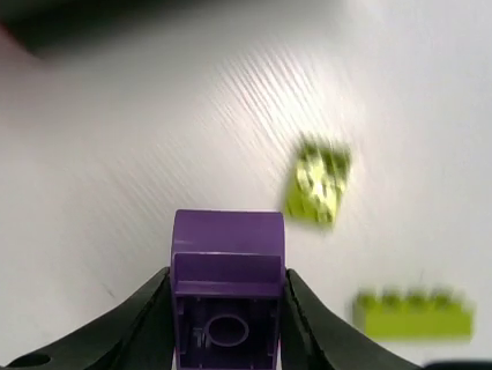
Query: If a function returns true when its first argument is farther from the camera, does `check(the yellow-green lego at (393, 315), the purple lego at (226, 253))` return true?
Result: yes
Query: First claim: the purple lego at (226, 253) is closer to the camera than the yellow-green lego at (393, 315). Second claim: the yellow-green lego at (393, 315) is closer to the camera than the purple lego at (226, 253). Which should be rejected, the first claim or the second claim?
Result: the second claim
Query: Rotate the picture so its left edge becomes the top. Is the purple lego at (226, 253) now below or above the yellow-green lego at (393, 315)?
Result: above
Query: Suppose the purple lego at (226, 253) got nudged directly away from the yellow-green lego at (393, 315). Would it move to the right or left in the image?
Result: left
